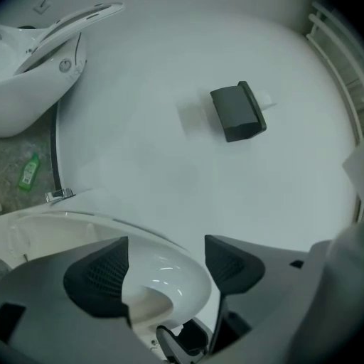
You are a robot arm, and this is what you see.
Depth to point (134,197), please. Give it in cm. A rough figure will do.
~41 cm

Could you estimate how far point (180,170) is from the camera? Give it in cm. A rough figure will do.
~40 cm

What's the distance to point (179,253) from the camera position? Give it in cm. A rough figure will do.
~14 cm

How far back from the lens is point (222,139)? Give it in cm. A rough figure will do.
~38 cm

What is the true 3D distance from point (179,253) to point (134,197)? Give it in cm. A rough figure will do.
~33 cm

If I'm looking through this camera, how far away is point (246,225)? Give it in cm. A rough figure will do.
~41 cm

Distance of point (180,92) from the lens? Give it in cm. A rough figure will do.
~37 cm

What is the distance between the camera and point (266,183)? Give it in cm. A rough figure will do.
~39 cm

